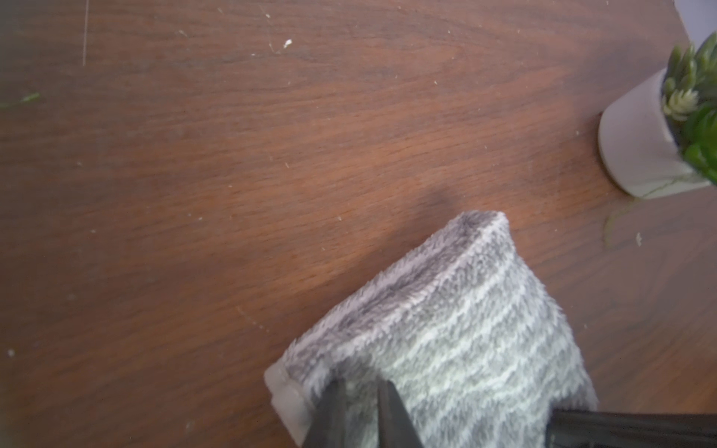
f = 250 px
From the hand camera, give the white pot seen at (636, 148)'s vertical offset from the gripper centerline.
57 millimetres up
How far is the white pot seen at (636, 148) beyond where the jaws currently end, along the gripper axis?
128 millimetres
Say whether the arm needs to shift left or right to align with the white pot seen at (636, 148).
right
